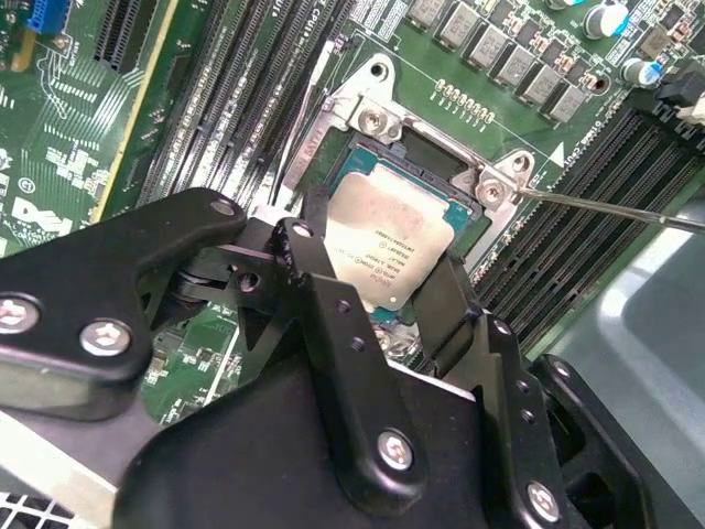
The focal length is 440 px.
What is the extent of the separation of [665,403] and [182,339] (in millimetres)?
175

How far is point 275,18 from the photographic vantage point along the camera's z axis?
12.4cm

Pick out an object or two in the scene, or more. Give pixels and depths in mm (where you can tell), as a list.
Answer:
- open cpu socket [375,116]: 132 mm
- thin retention lever [617,211]

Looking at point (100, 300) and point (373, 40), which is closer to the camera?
point (100, 300)

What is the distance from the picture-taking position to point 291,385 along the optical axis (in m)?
0.07

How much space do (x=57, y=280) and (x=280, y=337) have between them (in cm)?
4.3

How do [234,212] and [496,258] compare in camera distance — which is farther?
[496,258]

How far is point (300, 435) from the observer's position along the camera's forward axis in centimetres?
6.4

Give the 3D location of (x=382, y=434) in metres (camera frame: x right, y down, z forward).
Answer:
(0.005, 0.025, 0.062)

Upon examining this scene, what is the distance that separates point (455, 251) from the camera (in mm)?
161

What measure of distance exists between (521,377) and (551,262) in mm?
82

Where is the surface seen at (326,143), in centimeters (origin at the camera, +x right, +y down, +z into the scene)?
(-0.8, -3.8, 14.1)

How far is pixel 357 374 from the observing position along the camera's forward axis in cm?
7.1

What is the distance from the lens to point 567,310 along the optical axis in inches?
6.93

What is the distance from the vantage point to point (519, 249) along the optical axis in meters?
0.16

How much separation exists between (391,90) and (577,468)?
0.11 metres

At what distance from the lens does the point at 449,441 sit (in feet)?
0.25

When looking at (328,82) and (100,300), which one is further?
(328,82)
